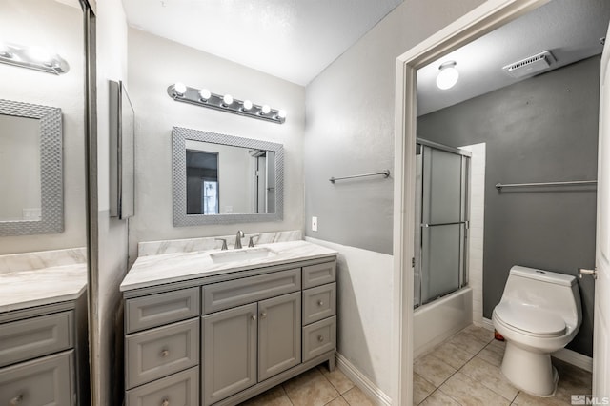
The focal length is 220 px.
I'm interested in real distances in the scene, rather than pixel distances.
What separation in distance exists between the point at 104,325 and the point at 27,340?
290 millimetres

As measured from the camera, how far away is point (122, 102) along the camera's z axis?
1124mm

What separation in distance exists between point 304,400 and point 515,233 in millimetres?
2240

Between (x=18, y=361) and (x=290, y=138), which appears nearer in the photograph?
(x=18, y=361)

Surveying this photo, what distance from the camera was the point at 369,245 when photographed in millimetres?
1474

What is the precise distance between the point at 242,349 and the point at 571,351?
2.50m

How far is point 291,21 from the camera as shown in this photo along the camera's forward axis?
1.38m

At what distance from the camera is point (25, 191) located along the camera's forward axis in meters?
0.67

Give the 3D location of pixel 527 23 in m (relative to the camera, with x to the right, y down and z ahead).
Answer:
(1.33, -1.08, 1.34)

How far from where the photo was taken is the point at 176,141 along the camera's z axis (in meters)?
1.57

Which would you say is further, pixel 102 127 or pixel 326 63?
pixel 326 63

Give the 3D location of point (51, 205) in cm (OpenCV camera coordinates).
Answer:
(-85, 1, 75)

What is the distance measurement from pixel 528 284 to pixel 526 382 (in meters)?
0.73

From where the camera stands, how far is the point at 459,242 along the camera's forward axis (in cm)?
229

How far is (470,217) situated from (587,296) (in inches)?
37.1

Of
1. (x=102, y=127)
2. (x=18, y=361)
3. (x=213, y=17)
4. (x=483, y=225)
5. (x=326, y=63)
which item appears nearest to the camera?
(x=18, y=361)

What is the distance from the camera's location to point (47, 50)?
721 mm

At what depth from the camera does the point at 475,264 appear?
7.51 ft

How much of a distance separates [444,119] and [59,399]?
3.41 metres

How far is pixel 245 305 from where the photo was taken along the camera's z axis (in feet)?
4.20

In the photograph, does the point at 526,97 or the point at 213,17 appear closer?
the point at 213,17

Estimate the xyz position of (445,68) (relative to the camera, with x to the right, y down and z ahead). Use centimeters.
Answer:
(108, -104, 172)

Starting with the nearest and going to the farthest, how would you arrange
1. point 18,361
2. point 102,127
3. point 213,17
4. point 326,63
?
point 18,361 → point 102,127 → point 213,17 → point 326,63
